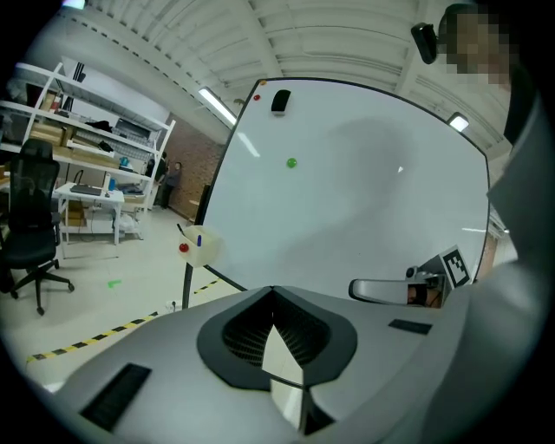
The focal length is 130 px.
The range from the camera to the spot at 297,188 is 42.8 centimetres.
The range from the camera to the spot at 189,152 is 353.0 centimetres.
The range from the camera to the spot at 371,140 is 35.8 centimetres.
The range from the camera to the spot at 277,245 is 44.4 centimetres.
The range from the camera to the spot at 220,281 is 165.8 centimetres.
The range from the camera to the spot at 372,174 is 36.0 centimetres.
